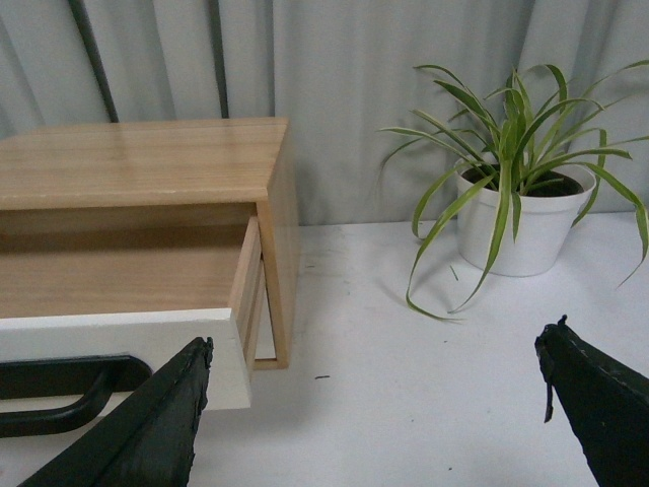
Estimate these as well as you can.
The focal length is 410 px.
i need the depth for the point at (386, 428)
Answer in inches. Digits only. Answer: 14.8
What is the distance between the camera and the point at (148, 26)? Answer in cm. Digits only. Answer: 54.3
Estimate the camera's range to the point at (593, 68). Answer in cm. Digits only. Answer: 58.0
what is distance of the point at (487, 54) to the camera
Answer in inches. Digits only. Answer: 22.8
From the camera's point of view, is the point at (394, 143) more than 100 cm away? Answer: no
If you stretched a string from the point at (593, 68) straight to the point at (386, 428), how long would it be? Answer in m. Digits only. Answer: 0.580
